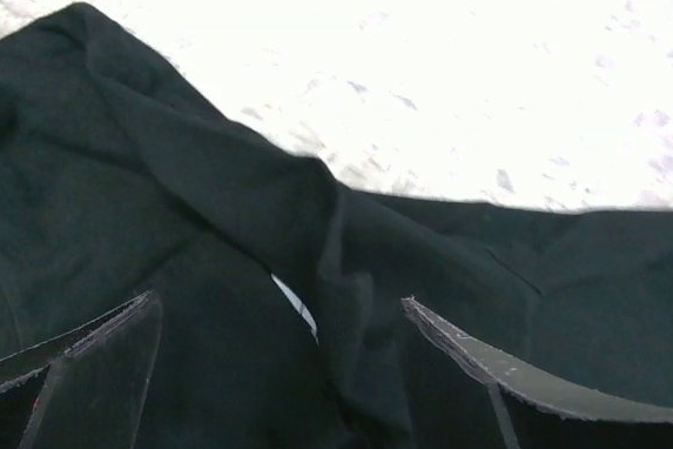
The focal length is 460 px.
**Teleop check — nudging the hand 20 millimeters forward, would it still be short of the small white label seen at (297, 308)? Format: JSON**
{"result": true}

